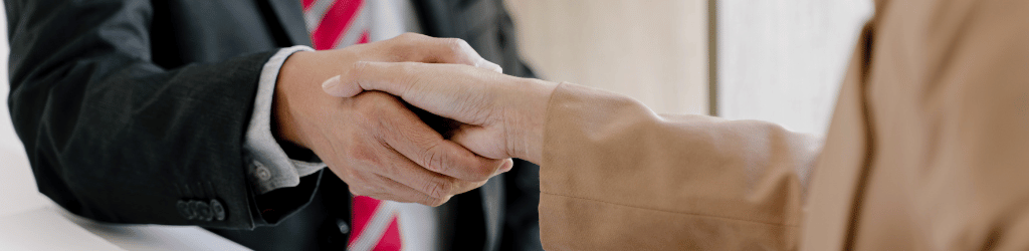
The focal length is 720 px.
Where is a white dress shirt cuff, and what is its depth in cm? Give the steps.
Pixel: (264, 142)
Edges: (271, 56), (272, 190)
Size in pixels = √((272 − 271)² + (190 − 56)²) = 134 px
Actual size ≈ 9.5 cm
Depth = focal length × actual size / size in pixels = 720 × 9.5 / 134 = 51.0 cm
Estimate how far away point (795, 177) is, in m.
0.351
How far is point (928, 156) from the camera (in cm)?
24.5
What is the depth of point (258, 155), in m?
0.515
